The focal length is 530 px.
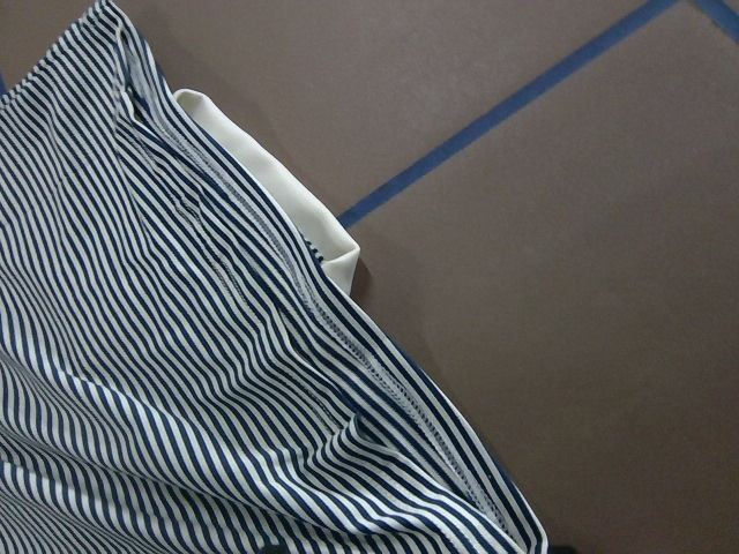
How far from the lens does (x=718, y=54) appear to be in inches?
10.40

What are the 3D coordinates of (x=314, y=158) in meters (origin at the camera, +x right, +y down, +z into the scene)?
(-0.034, -0.070, 0.320)

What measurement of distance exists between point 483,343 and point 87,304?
0.24 m

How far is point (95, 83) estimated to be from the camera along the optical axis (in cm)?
37.5

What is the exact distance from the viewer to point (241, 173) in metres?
0.31

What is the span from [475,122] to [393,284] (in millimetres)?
100

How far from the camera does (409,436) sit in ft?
0.87

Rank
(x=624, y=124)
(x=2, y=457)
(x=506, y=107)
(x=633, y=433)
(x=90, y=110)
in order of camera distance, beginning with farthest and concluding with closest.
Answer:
(x=90, y=110), (x=2, y=457), (x=506, y=107), (x=624, y=124), (x=633, y=433)

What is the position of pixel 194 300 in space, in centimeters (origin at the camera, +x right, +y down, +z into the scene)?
(-10.2, 1.5, 31.0)

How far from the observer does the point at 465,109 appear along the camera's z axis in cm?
29.8

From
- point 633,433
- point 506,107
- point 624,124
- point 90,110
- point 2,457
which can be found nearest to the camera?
point 633,433

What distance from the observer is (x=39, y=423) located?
319 millimetres

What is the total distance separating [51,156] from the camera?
37.1cm

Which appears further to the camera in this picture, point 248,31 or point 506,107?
point 248,31

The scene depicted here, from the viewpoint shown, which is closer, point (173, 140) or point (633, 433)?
point (633, 433)

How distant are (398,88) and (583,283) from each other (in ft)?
0.50

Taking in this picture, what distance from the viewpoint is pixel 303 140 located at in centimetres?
32.6

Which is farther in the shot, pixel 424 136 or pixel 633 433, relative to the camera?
pixel 424 136

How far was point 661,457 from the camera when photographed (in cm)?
23.3

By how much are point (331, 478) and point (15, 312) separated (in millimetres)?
246

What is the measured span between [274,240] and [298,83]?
10.8 centimetres

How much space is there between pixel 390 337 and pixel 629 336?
0.373 feet

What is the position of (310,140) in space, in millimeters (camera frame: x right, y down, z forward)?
(-37, -82, 324)
